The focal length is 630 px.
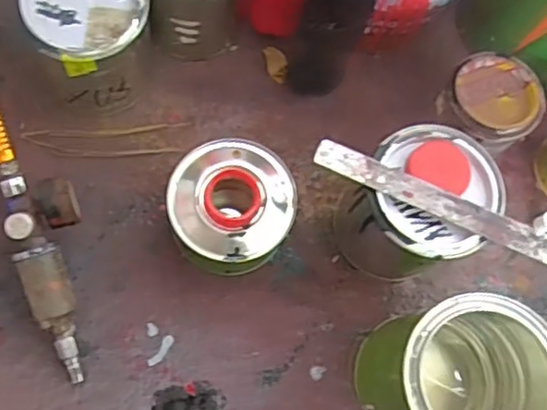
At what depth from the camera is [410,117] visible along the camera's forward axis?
60.0cm

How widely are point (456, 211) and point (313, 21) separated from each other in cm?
19.8

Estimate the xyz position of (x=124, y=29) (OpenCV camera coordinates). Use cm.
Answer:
(-11.8, -14.0, 49.0)

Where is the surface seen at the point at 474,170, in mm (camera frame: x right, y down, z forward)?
(148, -26, 476)

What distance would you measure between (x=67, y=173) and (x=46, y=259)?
0.099 m

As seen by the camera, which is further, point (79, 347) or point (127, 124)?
point (127, 124)

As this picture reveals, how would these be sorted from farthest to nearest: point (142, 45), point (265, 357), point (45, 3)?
point (142, 45) > point (265, 357) > point (45, 3)

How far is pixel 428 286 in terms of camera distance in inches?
22.12

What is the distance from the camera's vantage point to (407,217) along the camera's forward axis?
46.5 cm

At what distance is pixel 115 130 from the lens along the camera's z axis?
1.864ft

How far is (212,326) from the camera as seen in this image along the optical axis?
533 mm

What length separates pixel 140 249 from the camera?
21.35 inches

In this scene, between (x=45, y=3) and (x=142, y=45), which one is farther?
(x=142, y=45)

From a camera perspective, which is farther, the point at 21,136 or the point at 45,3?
the point at 21,136

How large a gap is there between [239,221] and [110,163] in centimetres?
14.9

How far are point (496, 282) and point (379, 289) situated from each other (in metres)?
0.107

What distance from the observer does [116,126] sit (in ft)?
1.865

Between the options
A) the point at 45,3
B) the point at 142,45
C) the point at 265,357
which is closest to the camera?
the point at 45,3

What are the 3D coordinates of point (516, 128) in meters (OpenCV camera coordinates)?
(0.188, -0.059, 0.502)

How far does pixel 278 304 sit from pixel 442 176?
0.177m

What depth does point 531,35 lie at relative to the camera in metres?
0.559

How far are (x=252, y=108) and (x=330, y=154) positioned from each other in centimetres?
15.6

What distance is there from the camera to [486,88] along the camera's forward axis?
0.513 meters
